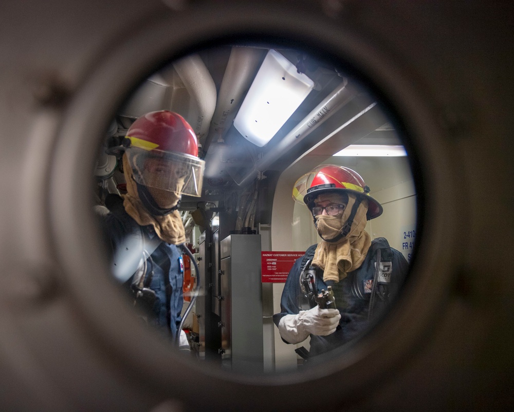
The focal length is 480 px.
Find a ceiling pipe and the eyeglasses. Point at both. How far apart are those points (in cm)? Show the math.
Ceiling pipe: at (304, 128), depth ≈ 215.4 cm
Eyeglasses: at (329, 209), depth ≈ 203.5 cm
Difference in the image plane ≈ 37.4 cm
Depth difference = 215.4 − 203.5 = 11.9 cm
Total distance = √(difference in the image plane² + depth difference²) = √(37.4² + 11.9²) = 39.2 cm
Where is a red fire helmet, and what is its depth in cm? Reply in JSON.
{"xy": [334, 185], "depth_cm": 213.2}
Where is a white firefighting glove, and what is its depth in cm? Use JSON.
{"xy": [308, 324], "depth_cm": 159.2}
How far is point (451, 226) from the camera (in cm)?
99.2
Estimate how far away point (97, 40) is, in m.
0.91
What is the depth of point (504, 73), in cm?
104.6
